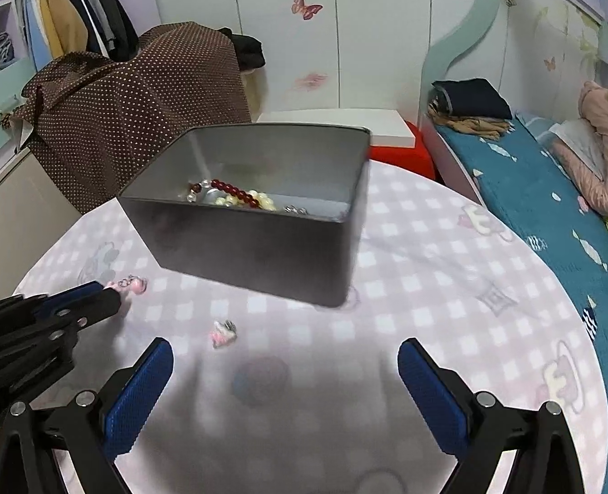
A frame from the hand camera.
<question>what is the distance from camera to pixel (99,334) minus the distance to pixel (317,399)</question>
<answer>Depth difference is 2.8 centimeters.</answer>
<question>depth of the spot @ (421,307)</question>
<answer>I'd say 15.5 centimeters.</answer>
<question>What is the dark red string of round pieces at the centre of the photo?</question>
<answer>A string of beads</answer>
<question>Pixel (175,180) nearer to the lens than the spot @ (417,150)?</question>
<answer>Yes.</answer>
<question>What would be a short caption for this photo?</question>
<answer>Gripper facing a table with an open grey box</answer>
<question>What's the distance from my viewpoint to the open grey metal box @ (253,248)?</question>
<answer>Maybe 13.8 centimeters.</answer>
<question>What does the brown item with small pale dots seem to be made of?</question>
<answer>It seems to be made of fabric.</answer>
